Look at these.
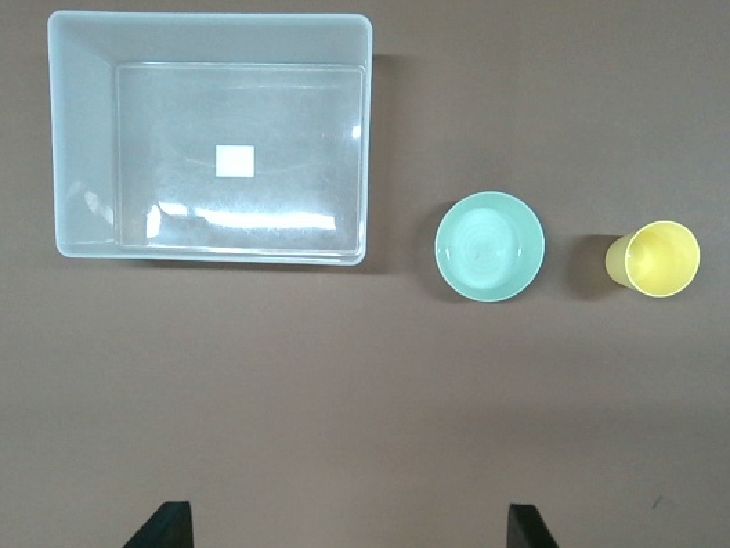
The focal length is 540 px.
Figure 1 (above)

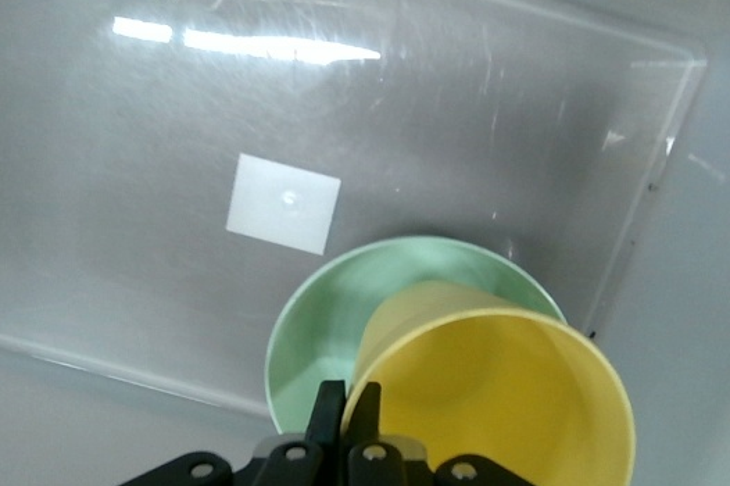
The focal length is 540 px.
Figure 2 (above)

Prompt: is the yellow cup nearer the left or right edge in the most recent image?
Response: right

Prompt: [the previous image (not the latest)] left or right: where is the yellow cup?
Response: right

